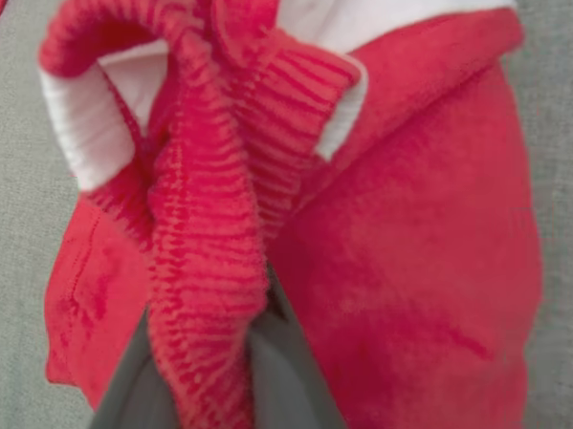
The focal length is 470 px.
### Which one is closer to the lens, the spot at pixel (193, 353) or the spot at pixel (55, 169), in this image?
the spot at pixel (193, 353)

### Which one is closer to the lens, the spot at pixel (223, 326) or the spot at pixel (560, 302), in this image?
the spot at pixel (223, 326)

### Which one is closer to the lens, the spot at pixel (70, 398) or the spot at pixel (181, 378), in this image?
the spot at pixel (181, 378)

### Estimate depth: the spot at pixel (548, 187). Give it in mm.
~152 mm

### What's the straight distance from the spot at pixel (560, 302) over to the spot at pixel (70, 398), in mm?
~216 mm

